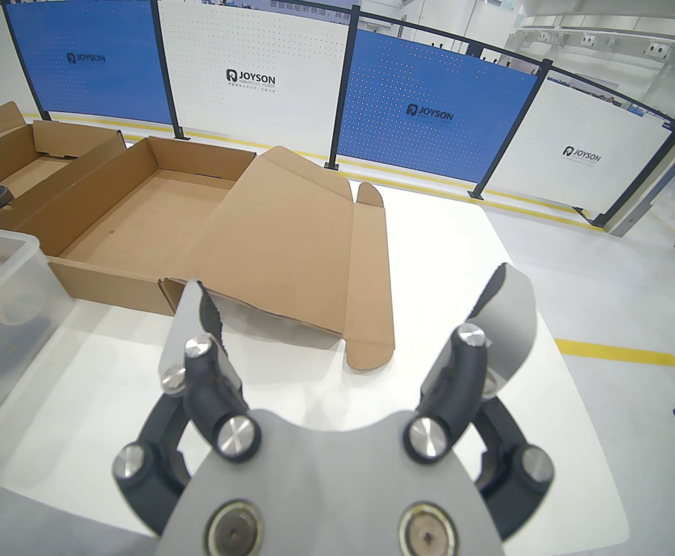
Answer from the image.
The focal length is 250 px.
<question>please estimate depth for the point at x=539, y=214
A) 2.4 feet
B) 4.4 feet
C) 7.9 feet</question>
<answer>C</answer>
<question>Which of the point at x=100, y=194 or the point at x=182, y=474 is the shorter distance from the camera?
A) the point at x=100, y=194
B) the point at x=182, y=474</question>
<answer>B</answer>
<question>Does the point at x=138, y=70 sit beyond the 3 feet mark from the camera?
A) Yes
B) No</question>
<answer>A</answer>
<question>Depth to the point at x=553, y=159, please.
A) 3.5 feet
B) 0.9 feet
C) 7.2 feet
D) 1.7 feet</question>
<answer>C</answer>
<question>Which has the larger depth value, the point at x=380, y=354 or the point at x=538, y=129?
A) the point at x=538, y=129
B) the point at x=380, y=354</question>
<answer>A</answer>
<question>Estimate, in the real 3D scene, the distance from the point at x=539, y=214 to the point at x=538, y=129.
A) 0.7 feet
B) 2.6 feet
C) 1.4 feet</question>
<answer>B</answer>
<question>What distance is there between the point at x=182, y=474 and the point at x=138, y=70?
A) 17.5 feet
B) 10.3 feet</question>
<answer>B</answer>
<question>Could you tell me how far apart the point at x=553, y=159 and the point at x=380, y=354 really are?
A) 15.4 feet
B) 24.7 feet
C) 9.6 feet</question>
<answer>C</answer>
